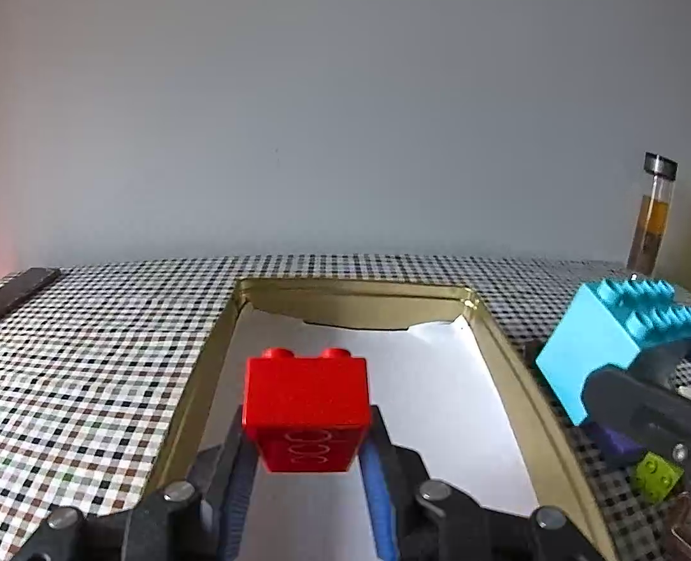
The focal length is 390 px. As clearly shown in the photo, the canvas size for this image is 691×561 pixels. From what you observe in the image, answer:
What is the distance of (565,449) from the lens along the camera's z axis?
0.520 feet

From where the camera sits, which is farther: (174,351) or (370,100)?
(370,100)

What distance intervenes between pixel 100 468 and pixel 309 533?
0.427ft

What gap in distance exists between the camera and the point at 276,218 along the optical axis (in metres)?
0.50

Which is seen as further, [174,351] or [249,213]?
[249,213]

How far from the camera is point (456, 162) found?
0.49m

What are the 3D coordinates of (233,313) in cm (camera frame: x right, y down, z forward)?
(-8.4, 2.4, 28.4)

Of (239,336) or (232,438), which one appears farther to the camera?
(239,336)

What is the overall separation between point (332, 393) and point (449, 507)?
0.04 metres

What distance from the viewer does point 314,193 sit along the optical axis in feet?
1.61

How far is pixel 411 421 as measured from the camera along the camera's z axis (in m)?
0.23

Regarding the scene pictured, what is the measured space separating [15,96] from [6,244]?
0.24 meters

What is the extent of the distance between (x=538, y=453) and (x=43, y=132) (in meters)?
0.64

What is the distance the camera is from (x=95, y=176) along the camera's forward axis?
0.44m

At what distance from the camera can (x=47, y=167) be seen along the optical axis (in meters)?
0.42

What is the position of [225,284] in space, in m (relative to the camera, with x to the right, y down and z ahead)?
(-0.131, 0.003, 0.413)

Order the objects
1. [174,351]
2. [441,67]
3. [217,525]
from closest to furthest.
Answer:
[217,525]
[174,351]
[441,67]

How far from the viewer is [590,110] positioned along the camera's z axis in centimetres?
47.1

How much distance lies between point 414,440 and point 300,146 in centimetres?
37.1

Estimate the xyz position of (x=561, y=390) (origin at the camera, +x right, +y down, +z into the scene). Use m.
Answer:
(0.076, 0.036, 0.117)

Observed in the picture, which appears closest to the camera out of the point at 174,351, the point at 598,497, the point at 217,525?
the point at 217,525

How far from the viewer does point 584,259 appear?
57.5 centimetres

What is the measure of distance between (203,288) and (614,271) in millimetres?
629
